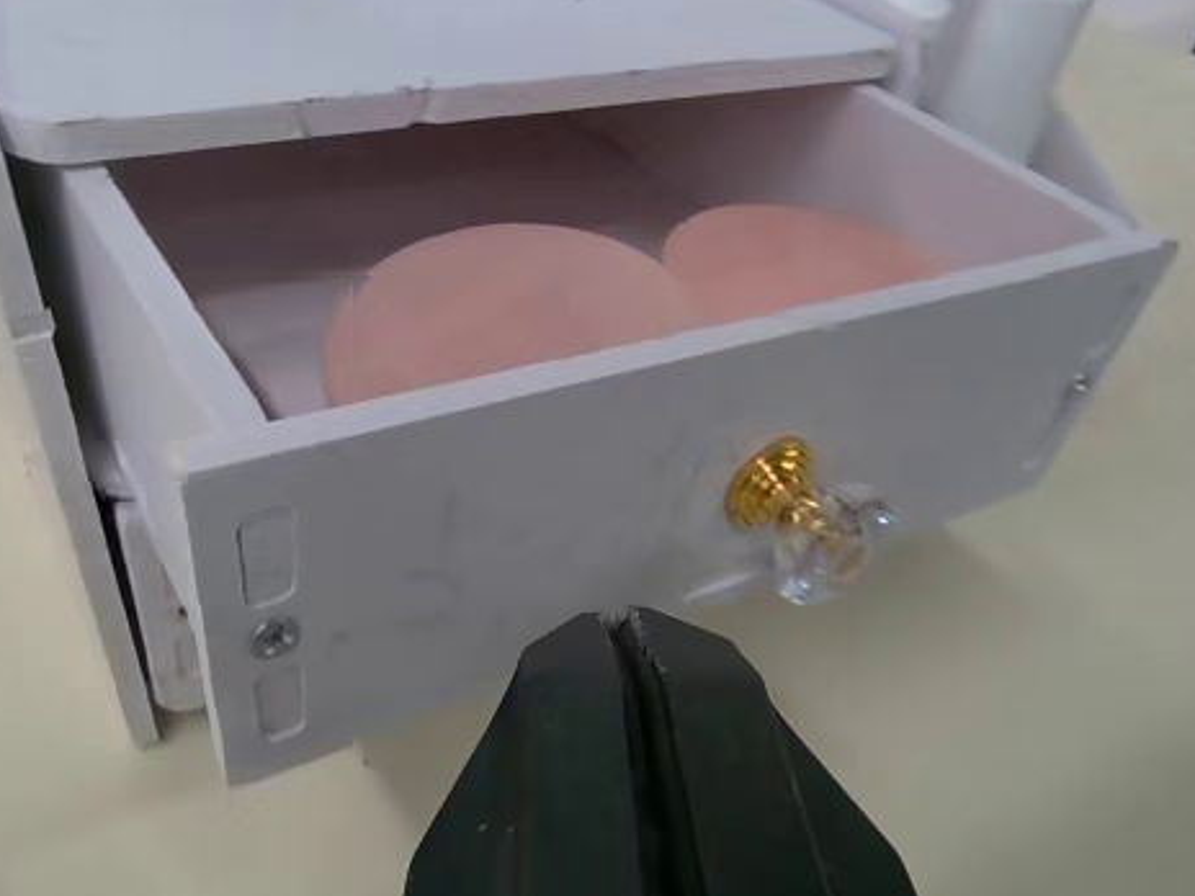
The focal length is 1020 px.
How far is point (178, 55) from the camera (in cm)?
15.0
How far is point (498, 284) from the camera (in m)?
0.143
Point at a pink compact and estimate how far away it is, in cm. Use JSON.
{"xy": [480, 299], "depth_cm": 14.0}
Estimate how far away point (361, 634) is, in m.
0.111
